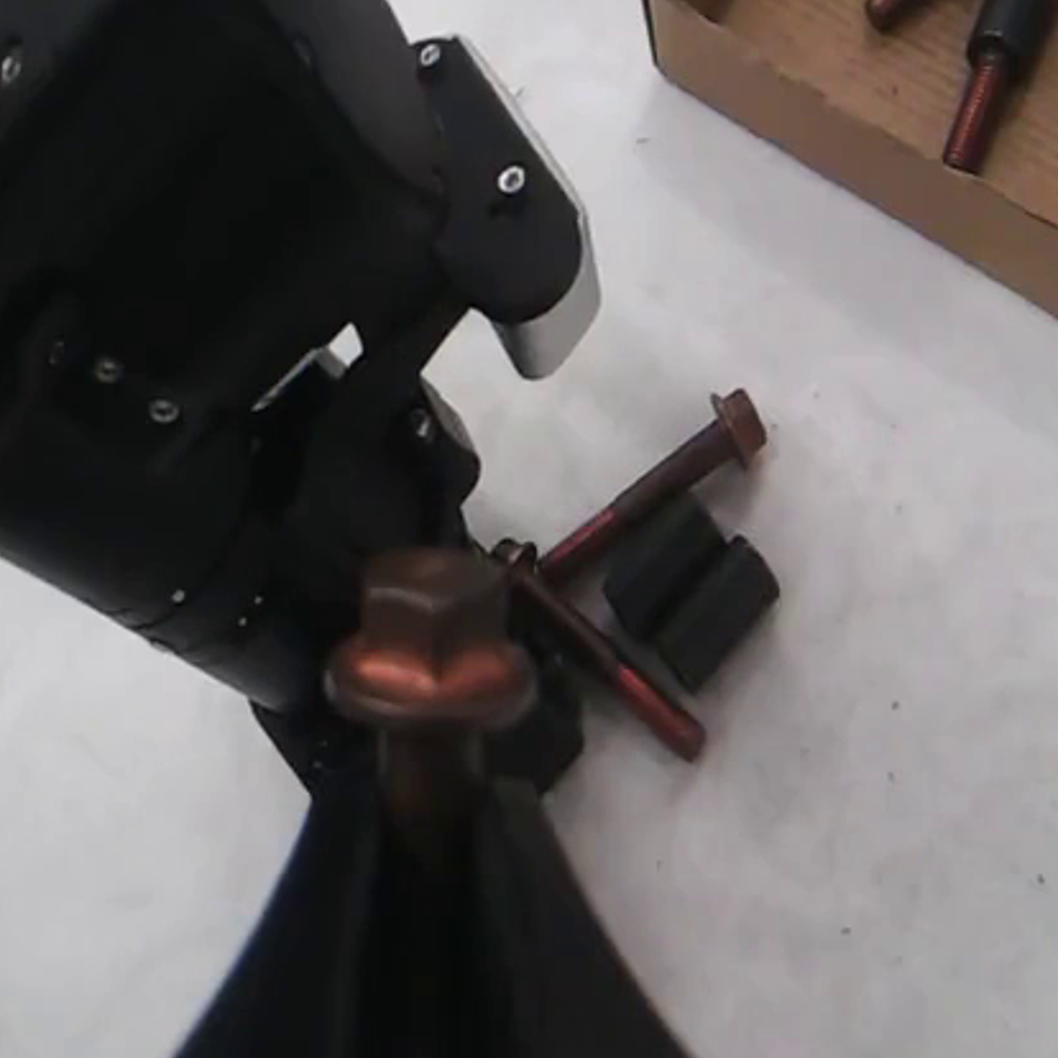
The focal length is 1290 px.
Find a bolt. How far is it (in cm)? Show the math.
Position in the image: (734, 438)
Opposite edges: (568, 583), (755, 409)
Apparent span = √((755 - 568)² + (583 - 409)²) = 255 px
Physical span ≈ 6.7 cm
Distance from the camera = focal length · physical span / apparent span = 1290 · 6.7 / 255 = 33.9 cm
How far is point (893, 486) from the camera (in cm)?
33.1
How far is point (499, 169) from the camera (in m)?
0.23
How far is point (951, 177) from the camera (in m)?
0.32
